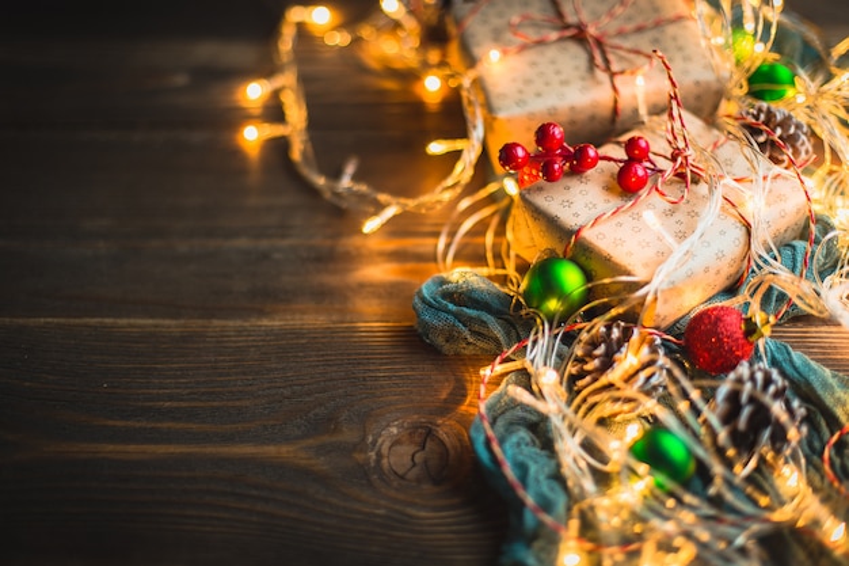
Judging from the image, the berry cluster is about 3 inches long.
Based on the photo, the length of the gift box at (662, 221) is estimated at 6 inches.
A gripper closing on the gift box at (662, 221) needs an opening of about 4 inches.
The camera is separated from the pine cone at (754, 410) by 20 inches.
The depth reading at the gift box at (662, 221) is 22 inches.
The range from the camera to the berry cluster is 23 inches.
